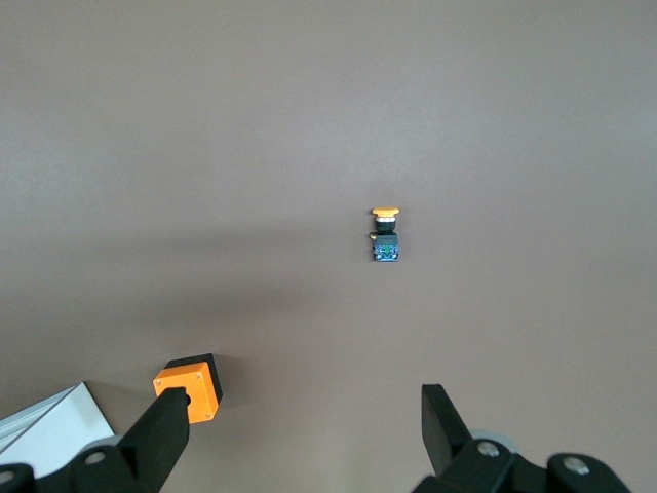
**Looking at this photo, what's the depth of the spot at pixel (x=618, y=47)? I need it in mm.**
560 millimetres.

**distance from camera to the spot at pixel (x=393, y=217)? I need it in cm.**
56.8 centimetres.

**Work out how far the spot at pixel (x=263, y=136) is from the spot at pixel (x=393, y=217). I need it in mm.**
220 millimetres.

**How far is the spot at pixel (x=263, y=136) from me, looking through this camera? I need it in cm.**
57.1 centimetres.

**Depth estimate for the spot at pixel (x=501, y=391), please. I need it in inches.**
25.3 inches.

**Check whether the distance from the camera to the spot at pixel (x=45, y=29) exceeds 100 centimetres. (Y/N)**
N.

